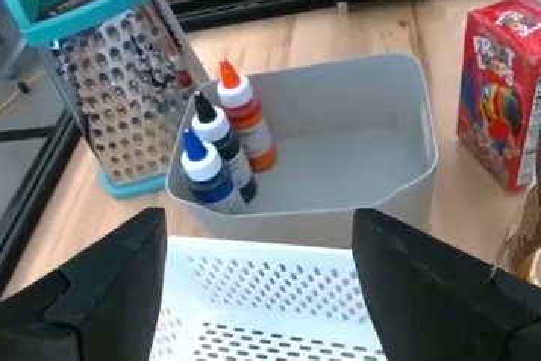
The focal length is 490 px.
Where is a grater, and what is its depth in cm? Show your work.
Location: (97, 23)
Edge pixels: (54, 80), (173, 18)
Size in the image = √((173 − 54)² + (80 − 18)²) = 134 px
True size ≈ 11.5 cm
Depth = focal length × true size ÷ size in the image = 490 × 11.5 ÷ 134 = 42.1 cm
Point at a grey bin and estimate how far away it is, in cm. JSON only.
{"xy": [346, 108], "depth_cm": 44.4}
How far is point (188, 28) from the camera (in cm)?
68.9
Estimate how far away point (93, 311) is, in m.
0.064
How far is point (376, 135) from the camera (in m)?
0.448
